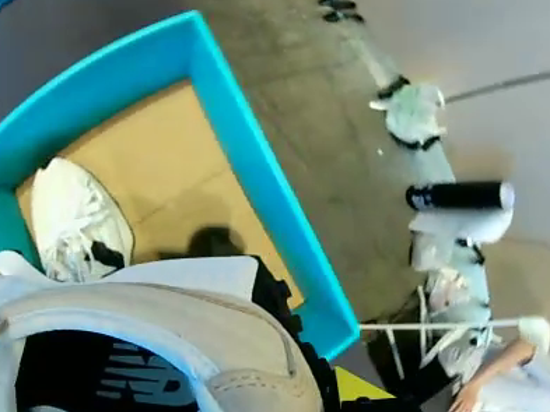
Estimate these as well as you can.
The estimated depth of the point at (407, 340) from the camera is 132.6 cm.
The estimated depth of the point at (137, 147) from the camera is 34.4 cm.
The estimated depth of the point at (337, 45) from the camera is 133.1 cm.
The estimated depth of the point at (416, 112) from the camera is 117.6 cm.
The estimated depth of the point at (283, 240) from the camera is 33.6 cm.
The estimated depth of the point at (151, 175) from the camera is 34.8 cm.
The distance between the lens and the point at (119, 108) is 32.8 cm.
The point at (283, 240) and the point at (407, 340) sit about 137.4 cm from each other.
